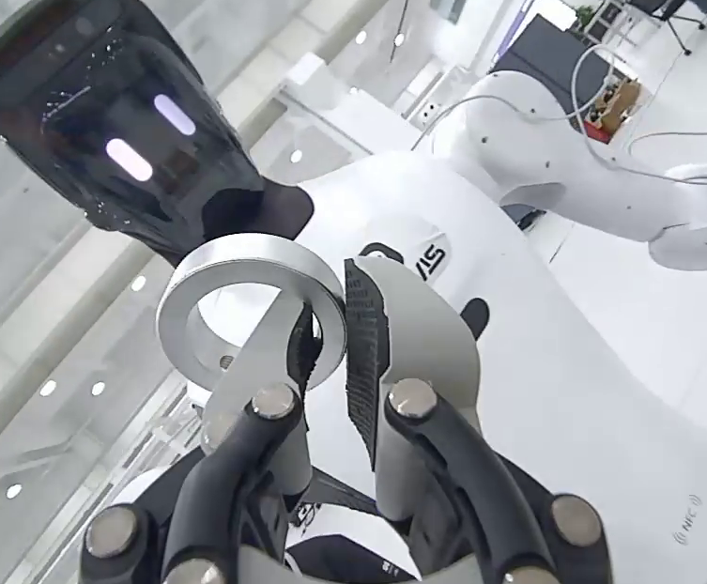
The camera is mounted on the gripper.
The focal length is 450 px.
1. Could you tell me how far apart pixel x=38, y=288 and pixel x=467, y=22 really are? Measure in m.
about 5.98 m
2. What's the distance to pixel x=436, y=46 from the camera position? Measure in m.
about 6.23 m
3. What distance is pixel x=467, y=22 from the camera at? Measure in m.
about 6.03 m
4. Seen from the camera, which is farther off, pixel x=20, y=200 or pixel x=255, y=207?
pixel x=20, y=200
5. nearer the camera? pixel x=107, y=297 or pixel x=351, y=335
pixel x=351, y=335
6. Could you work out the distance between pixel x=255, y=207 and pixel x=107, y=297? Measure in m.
about 4.33 m
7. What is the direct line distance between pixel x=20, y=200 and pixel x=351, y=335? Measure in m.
about 4.28 m
